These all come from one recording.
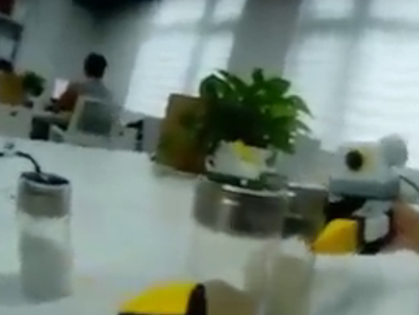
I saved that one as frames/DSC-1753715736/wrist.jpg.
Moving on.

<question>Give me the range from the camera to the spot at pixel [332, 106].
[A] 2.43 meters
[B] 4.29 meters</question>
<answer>[A] 2.43 meters</answer>
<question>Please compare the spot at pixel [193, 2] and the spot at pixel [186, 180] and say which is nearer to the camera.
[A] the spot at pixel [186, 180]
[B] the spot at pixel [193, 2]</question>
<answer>[A] the spot at pixel [186, 180]</answer>
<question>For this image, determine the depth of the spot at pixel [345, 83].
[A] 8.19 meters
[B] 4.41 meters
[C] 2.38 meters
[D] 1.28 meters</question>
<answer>[C] 2.38 meters</answer>
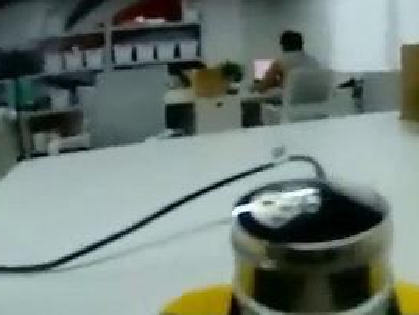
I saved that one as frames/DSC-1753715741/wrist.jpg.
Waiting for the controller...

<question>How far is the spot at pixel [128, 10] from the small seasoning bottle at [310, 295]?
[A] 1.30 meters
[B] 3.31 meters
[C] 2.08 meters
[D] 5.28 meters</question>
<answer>[D] 5.28 meters</answer>
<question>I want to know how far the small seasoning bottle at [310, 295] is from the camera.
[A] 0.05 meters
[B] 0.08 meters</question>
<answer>[B] 0.08 meters</answer>
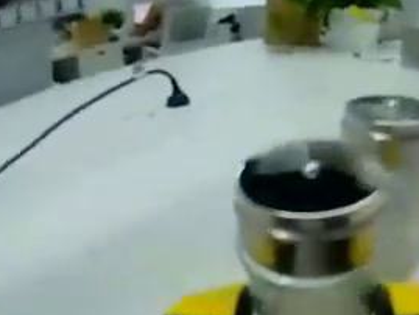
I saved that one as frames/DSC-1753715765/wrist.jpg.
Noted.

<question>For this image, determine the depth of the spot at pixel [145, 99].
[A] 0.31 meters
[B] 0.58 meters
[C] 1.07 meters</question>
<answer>[B] 0.58 meters</answer>
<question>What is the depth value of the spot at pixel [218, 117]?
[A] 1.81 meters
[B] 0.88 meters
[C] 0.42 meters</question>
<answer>[C] 0.42 meters</answer>
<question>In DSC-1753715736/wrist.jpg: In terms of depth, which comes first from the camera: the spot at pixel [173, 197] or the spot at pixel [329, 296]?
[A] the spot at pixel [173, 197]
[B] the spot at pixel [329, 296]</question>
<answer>[B] the spot at pixel [329, 296]</answer>
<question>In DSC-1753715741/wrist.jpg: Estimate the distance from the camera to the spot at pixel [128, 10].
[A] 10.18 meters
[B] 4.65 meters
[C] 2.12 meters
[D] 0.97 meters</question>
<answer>[B] 4.65 meters</answer>
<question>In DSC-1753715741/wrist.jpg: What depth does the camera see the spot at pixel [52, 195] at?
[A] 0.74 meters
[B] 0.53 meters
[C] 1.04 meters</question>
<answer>[B] 0.53 meters</answer>
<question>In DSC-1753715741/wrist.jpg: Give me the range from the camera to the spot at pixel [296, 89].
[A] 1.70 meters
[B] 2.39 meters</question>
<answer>[B] 2.39 meters</answer>
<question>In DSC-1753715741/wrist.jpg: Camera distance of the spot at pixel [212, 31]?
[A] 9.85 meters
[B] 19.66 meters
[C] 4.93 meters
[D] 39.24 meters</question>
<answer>[C] 4.93 meters</answer>
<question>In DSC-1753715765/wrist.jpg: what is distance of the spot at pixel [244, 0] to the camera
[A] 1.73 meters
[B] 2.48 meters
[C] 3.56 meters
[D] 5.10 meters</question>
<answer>[C] 3.56 meters</answer>
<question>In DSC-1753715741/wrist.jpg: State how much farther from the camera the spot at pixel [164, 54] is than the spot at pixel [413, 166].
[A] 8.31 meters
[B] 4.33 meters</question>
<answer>[B] 4.33 meters</answer>
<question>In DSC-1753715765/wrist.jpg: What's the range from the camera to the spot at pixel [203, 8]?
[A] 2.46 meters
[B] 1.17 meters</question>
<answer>[A] 2.46 meters</answer>
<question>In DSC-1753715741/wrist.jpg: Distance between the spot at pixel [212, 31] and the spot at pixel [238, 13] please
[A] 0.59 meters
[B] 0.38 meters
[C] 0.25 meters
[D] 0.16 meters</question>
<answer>[A] 0.59 meters</answer>
